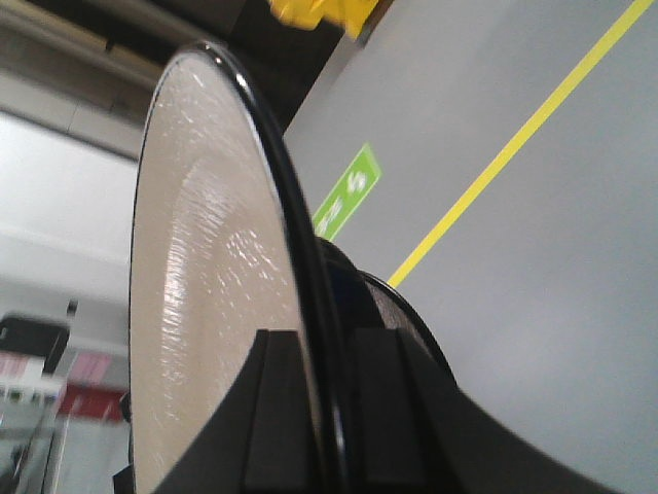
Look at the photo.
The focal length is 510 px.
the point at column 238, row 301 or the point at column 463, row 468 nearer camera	the point at column 463, row 468
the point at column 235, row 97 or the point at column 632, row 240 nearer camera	the point at column 235, row 97
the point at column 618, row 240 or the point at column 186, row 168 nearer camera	the point at column 186, row 168
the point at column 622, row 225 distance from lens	119 cm
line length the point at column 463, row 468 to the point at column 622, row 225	131 cm
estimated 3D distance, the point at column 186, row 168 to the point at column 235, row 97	10 cm
